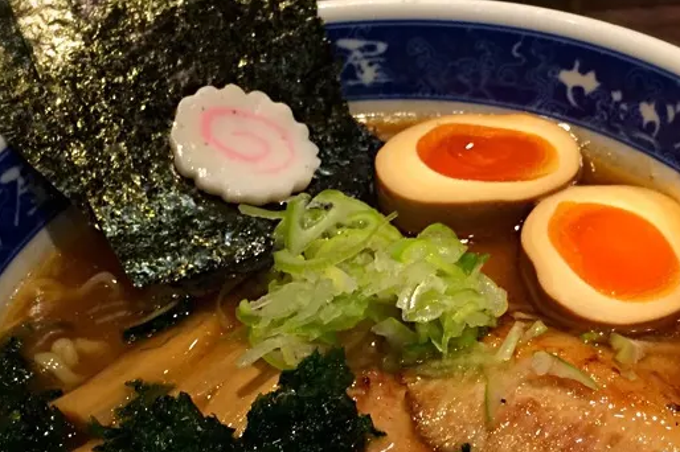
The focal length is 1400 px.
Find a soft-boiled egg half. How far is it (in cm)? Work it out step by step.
Position in the image: (472, 169)
Edges: (377, 185), (578, 151)
Apparent size = sqrt((578 - 377)**2 + (185 - 151)**2) = 204 px
Actual size ~ 4.7 cm
Depth = focal length * actual size / apparent size = 1400 * 4.7 / 204 = 32.3 cm
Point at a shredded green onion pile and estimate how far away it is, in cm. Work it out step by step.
Position in the image: (367, 286)
Edges: (242, 301), (504, 296)
Apparent size = sqrt((504 - 242)**2 + (301 - 296)**2) = 262 px
Actual size ~ 5.5 cm
Depth = focal length * actual size / apparent size = 1400 * 5.5 / 262 = 29.4 cm
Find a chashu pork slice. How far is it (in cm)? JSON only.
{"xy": [589, 439], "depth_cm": 28.0}
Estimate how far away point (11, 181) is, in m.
0.303
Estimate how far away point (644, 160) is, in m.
0.319
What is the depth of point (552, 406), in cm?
28.4
